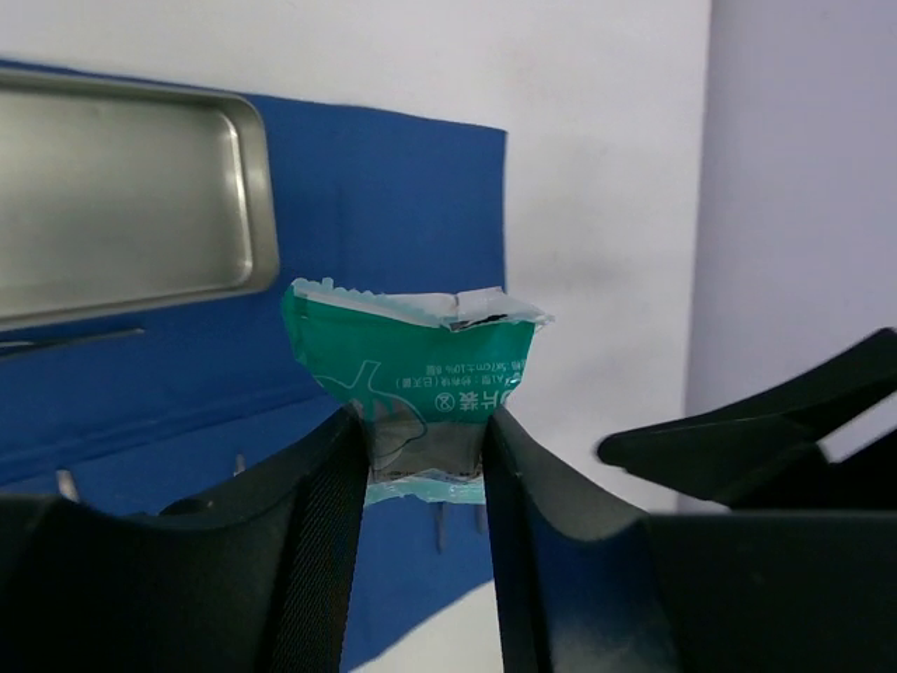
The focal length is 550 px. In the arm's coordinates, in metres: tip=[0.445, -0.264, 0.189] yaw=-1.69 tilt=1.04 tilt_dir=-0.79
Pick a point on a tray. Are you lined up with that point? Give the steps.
Tray: at (135, 185)
Where the gripper would land if it went straight down: (184, 340)
Gap right in the image ≈ -0.019 m
Gap up in the image ≈ 0.071 m
Image right, in the arm's axes = (cos(yaw), sin(yaw)) = (cos(-1.69), sin(-1.69)) = (-0.119, -0.993)
Image up, in the arm's axes = (-sin(yaw), cos(yaw)) = (0.993, -0.119)
Move = gap right * image right + gap up * image up = -0.019 * (-0.119, -0.993) + 0.071 * (0.993, -0.119) = (0.073, 0.010) m
New position = tip + move = (0.445, -0.264) + (0.073, 0.010) = (0.518, -0.254) m
Length of the move = sqrt(0.073^2 + 0.010^2) = 0.074 m
Lined up (within 0.02 m)? 0.074 >= 0.02, so no
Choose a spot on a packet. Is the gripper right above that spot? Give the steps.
Packet: at (425, 365)
Where the gripper would land if it went straight down: (184, 340)
Gap right in the image ≈ -0.021 m (as if seen from straight overhead; perspective puts the point's pixel right of the landing spot)
Gap up in the image ≈ 0.017 m (as if seen from straight overhead; perspective puts the point's pixel below the landing spot)
Image right, in the arm's axes = (cos(yaw), sin(yaw)) = (cos(-1.69), sin(-1.69)) = (-0.119, -0.993)
Image up, in the arm's axes = (-sin(yaw), cos(yaw)) = (0.993, -0.119)
Move = gap right * image right + gap up * image up = -0.021 * (-0.119, -0.993) + 0.017 * (0.993, -0.119) = (0.019, 0.019) m
New position = tip + move = (0.445, -0.264) + (0.019, 0.019) = (0.464, -0.245) m
Length of the move = sqrt(0.019^2 + 0.019^2) = 0.027 m
Lined up (within 0.02 m)? 0.027 >= 0.02, so no
